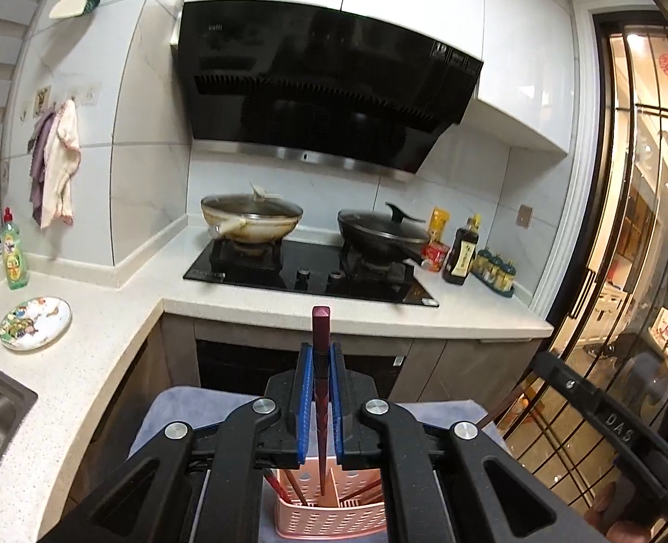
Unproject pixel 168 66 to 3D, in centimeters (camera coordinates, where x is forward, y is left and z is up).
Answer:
(57.0, 47.0, 60.1)

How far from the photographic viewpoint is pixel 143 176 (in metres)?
0.641

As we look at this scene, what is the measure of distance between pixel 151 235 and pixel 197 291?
1.004ft

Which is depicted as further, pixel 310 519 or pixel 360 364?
pixel 360 364

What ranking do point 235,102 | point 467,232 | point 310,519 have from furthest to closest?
point 467,232
point 235,102
point 310,519

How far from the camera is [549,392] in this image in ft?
2.897

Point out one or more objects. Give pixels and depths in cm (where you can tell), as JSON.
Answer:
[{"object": "green soap bottle", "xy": [14, 253]}, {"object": "dark red chopstick", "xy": [321, 337]}, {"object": "patterned plate", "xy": [35, 323]}, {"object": "glass door", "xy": [637, 253]}, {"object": "white counter", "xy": [101, 346], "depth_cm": 39.3}, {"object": "black hob", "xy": [311, 276], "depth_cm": 86.3}]

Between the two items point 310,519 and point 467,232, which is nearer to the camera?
point 310,519

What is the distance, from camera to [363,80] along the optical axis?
68.6 centimetres

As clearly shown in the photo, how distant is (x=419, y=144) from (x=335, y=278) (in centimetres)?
60.7

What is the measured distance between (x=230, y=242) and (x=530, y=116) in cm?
114.2

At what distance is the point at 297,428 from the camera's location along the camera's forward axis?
7.1 centimetres

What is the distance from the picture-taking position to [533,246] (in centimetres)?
101.3

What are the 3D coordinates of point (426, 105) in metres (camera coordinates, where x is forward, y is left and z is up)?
(0.738, -0.287, 0.504)

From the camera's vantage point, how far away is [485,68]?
638 mm

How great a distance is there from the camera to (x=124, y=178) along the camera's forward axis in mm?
543

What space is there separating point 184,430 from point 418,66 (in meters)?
0.904

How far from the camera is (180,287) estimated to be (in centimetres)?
65.5
